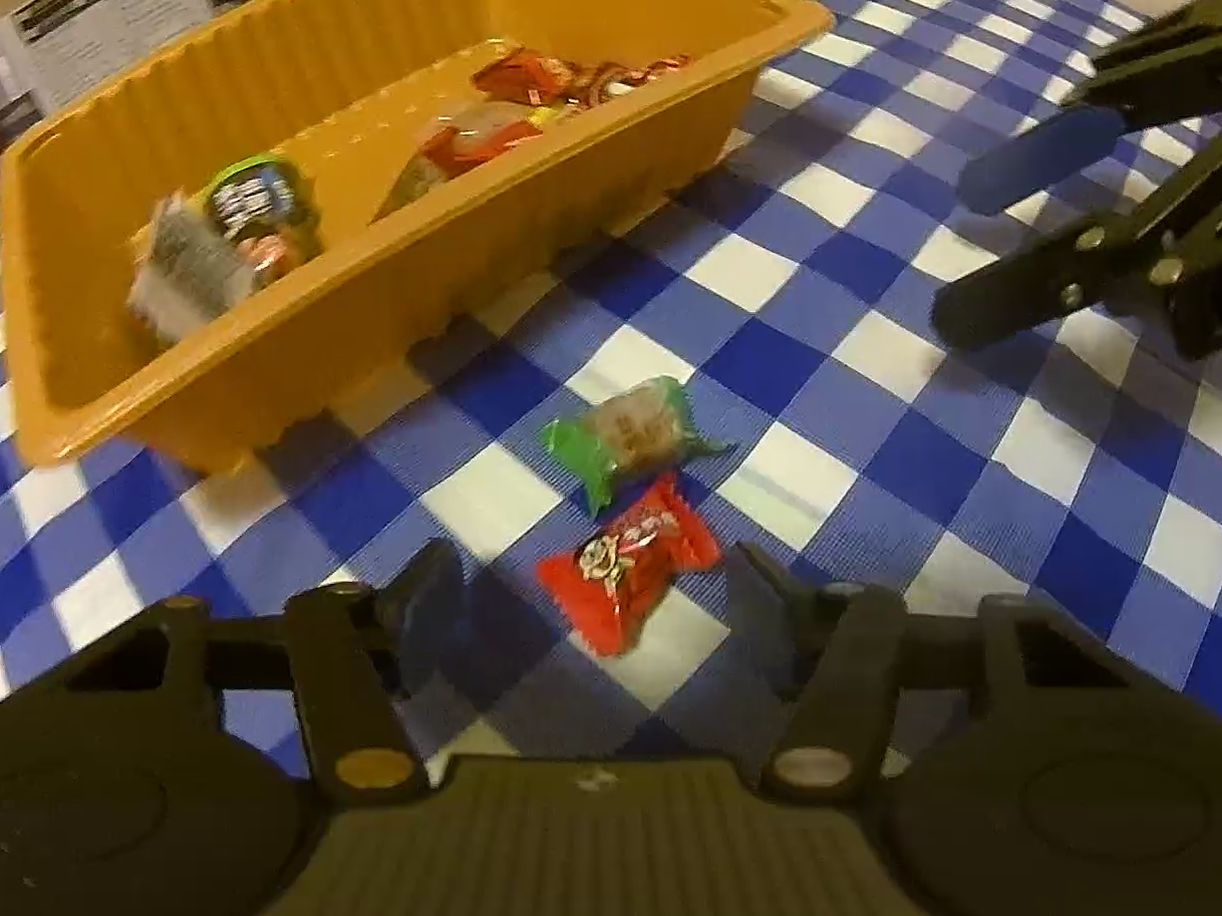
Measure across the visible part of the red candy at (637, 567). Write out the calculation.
Actual span ~ 3.9 cm
Opposite edges: (567, 617), (702, 522)
Span in pixels = sqrt((702 - 567)**2 + (617 - 522)**2) = 165 px
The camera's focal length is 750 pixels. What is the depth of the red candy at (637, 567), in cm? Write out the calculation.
Distance = focal length * actual span / span in pixels = 750 * 3.9 / 165 = 17.7 cm
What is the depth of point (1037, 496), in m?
0.18
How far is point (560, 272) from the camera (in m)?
0.25
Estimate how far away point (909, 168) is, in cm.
27.0
